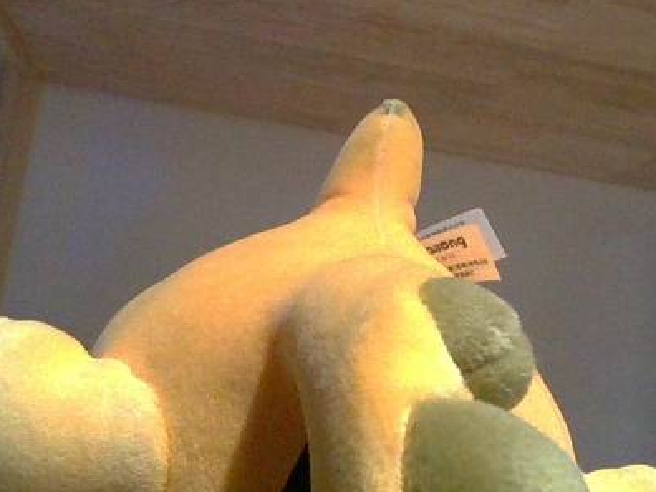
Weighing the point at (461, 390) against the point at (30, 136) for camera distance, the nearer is the point at (461, 390).
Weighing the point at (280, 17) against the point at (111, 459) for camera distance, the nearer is the point at (111, 459).
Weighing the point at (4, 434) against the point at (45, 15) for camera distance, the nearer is the point at (4, 434).
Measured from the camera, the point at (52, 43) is 42 cm away.
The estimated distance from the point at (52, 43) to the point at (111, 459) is 38 cm.
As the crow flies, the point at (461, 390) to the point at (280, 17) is 33 cm.
